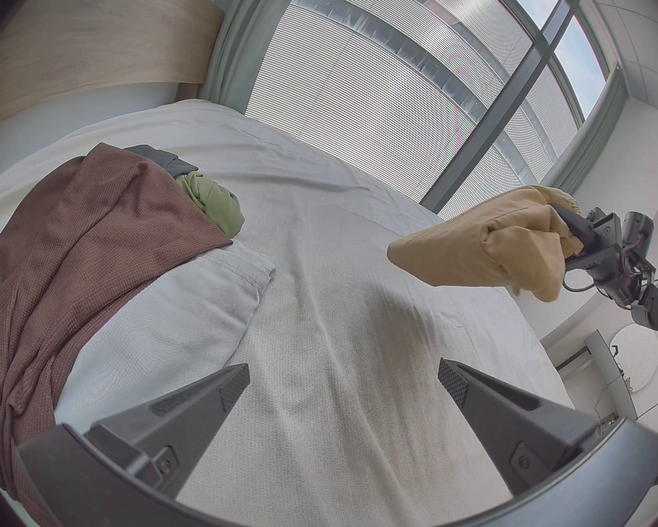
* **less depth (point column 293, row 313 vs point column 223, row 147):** point column 293, row 313
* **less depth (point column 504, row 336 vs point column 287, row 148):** point column 504, row 336
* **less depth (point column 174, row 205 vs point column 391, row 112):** point column 174, row 205
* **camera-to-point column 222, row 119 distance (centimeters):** 64.4
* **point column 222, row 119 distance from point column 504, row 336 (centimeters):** 124.7
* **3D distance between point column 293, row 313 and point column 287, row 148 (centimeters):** 69.4
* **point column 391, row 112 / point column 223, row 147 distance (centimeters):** 99.1
